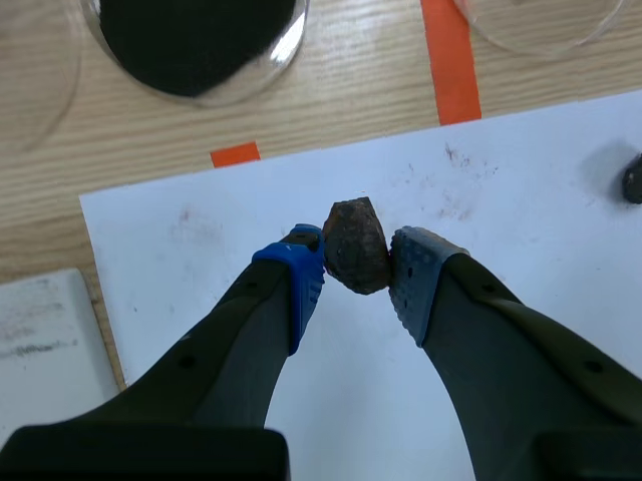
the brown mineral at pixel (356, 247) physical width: 2.2 cm
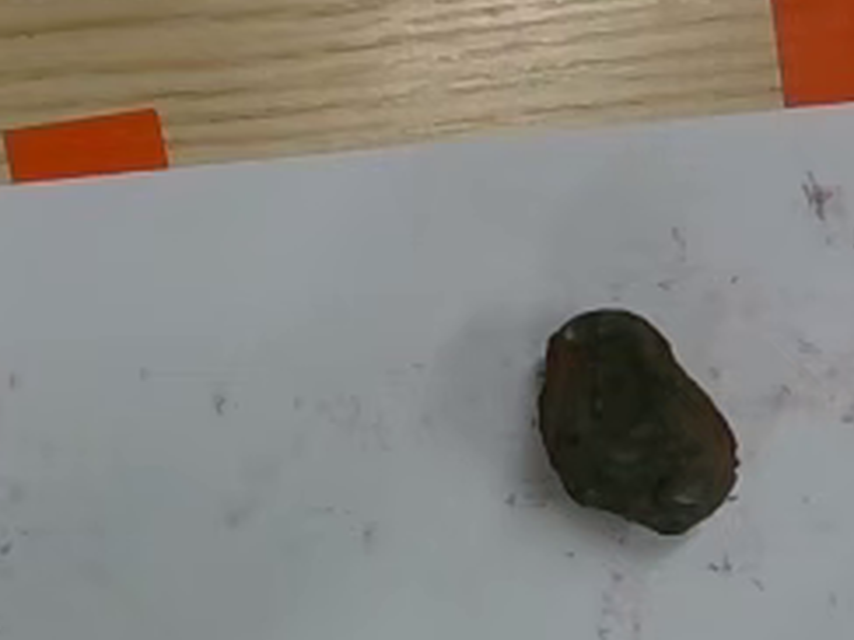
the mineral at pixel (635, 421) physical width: 2.8 cm
